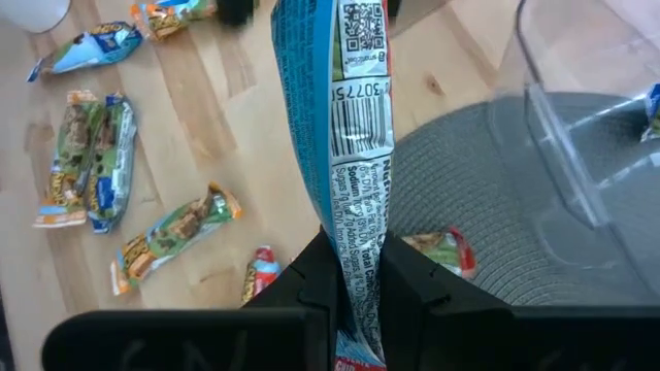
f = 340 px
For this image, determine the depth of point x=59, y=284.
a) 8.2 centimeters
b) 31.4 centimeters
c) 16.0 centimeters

b)

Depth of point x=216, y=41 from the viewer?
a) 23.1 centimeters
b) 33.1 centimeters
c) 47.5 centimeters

b)

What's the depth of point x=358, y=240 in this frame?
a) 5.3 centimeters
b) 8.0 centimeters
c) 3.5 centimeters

b)

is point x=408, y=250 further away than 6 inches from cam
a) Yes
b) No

b)

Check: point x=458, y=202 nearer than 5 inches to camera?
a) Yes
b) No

b)

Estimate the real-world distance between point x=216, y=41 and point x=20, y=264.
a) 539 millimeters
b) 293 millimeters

b)

